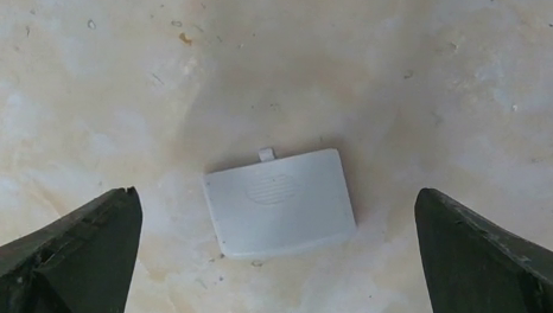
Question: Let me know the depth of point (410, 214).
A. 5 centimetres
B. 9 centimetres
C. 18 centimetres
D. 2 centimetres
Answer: C.

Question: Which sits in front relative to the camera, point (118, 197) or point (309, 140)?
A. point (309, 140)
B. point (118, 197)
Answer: B.

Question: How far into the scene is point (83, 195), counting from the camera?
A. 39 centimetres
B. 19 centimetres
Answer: B.

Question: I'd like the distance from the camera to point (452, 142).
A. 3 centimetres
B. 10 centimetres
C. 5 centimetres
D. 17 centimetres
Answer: D.

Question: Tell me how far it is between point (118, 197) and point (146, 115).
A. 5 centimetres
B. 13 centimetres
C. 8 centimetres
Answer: A.

